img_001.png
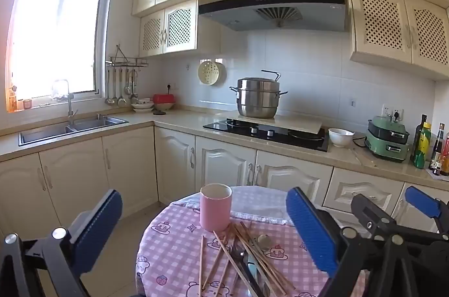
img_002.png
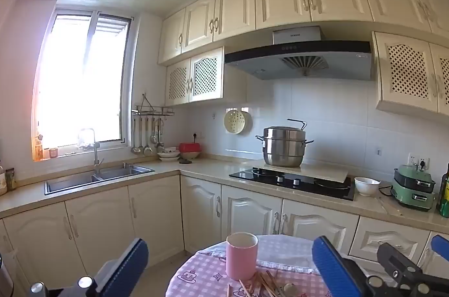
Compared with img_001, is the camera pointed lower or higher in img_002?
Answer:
higher
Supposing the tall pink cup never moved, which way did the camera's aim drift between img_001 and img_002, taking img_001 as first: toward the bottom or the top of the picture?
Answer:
the top
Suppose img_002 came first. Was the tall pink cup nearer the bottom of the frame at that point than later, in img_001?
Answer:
yes
